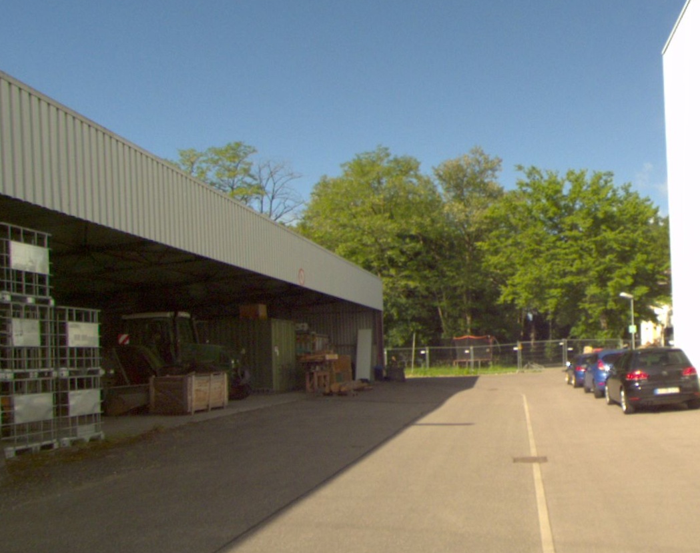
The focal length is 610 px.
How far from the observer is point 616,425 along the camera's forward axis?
11.6 metres

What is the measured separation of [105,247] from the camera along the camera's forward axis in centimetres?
2171

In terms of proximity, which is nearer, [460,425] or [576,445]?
[576,445]

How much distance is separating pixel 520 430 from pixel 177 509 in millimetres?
7720

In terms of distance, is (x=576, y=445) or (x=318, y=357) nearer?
(x=576, y=445)

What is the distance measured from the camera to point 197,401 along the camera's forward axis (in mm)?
16730

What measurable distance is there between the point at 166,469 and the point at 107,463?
1.38 m

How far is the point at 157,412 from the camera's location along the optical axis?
16.4 meters

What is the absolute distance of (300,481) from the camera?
316 inches

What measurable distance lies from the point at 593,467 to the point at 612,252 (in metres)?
36.0

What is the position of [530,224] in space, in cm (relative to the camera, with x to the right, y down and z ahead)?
(1345, -402, 4396)

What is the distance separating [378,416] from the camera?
50.9 ft

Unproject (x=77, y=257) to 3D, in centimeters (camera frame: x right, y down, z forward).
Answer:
(-775, -41, 2146)

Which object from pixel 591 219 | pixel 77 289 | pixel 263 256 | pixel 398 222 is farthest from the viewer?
pixel 398 222

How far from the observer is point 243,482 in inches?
325

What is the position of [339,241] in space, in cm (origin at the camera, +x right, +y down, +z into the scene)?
(-22, -248, 4724)

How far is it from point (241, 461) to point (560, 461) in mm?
4966

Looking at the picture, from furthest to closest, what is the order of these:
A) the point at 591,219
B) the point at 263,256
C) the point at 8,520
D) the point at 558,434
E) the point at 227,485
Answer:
the point at 591,219 > the point at 263,256 > the point at 558,434 > the point at 227,485 > the point at 8,520

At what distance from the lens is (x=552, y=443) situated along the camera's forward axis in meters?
10.4

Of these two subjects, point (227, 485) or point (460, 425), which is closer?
point (227, 485)

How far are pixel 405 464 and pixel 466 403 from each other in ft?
33.5

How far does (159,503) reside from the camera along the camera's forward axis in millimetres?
7309

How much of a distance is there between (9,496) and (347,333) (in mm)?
26762
